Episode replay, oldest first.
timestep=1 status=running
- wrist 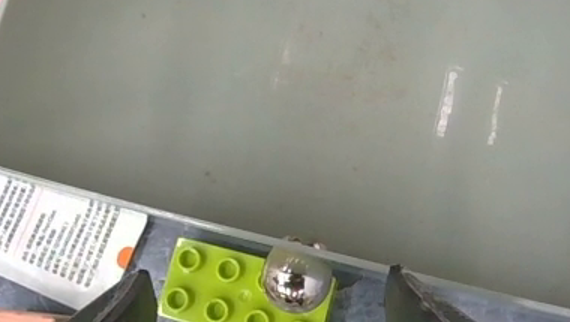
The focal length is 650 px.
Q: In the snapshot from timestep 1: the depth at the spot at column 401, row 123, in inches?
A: 10.0
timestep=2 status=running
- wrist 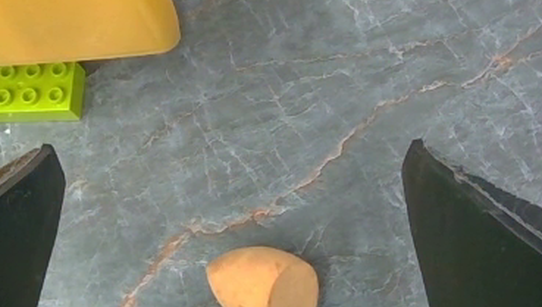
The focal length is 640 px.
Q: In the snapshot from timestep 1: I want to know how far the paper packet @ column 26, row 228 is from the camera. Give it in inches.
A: 10.9
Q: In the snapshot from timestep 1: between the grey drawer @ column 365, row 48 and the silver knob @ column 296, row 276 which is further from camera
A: grey drawer
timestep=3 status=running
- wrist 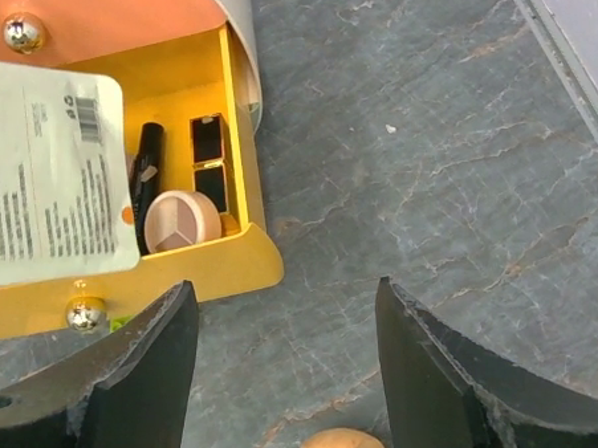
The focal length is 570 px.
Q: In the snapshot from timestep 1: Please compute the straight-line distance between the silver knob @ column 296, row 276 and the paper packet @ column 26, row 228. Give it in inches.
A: 5.4
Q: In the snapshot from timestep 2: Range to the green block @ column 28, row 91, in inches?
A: 14.1
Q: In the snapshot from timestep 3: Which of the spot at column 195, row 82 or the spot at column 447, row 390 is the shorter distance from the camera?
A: spot at column 447, row 390
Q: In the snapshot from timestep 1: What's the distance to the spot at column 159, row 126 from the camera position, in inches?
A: 9.9
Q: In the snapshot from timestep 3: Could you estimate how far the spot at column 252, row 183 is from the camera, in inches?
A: 12.7
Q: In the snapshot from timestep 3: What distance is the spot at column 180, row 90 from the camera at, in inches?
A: 16.7
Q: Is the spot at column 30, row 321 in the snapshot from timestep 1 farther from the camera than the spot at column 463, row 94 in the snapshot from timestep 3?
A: no
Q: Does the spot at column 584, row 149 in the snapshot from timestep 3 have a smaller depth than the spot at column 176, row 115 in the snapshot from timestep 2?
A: no
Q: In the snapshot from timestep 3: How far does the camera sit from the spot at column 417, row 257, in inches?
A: 17.3
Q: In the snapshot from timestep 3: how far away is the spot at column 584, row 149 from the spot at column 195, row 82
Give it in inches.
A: 12.1
